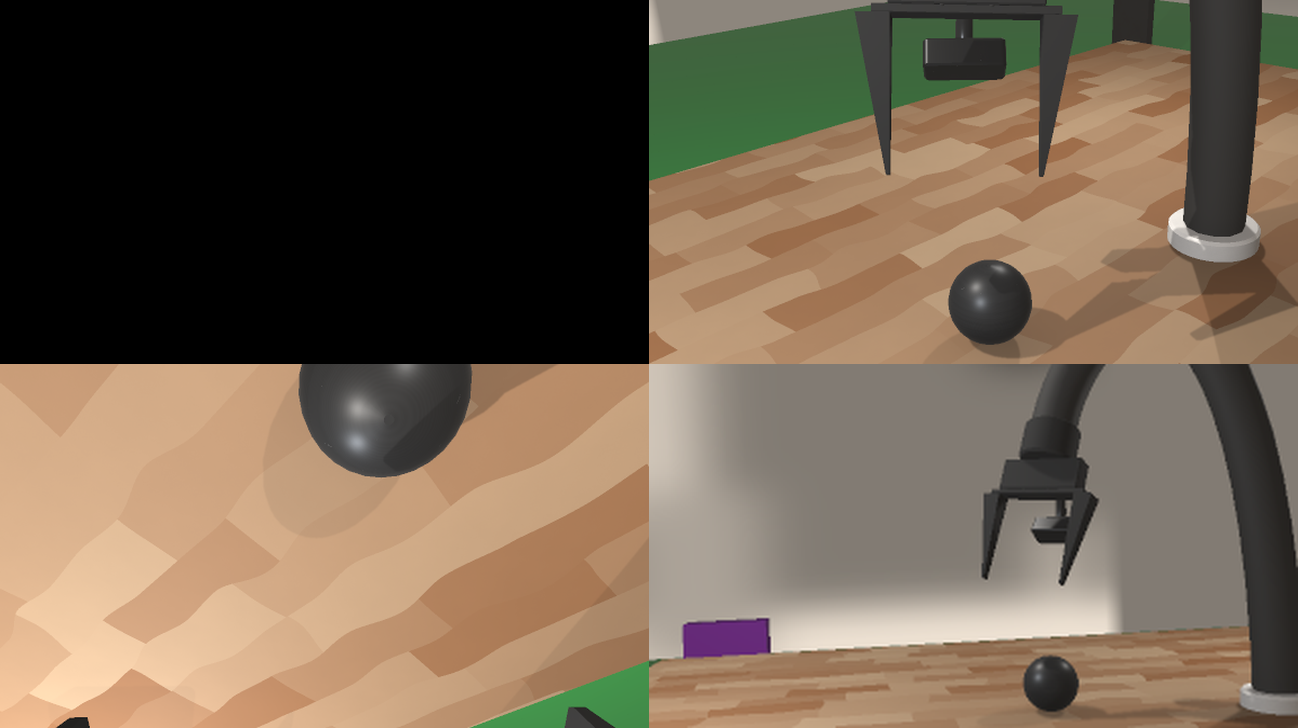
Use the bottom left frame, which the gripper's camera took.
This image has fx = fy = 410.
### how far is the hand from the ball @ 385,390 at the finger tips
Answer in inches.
4.2 in

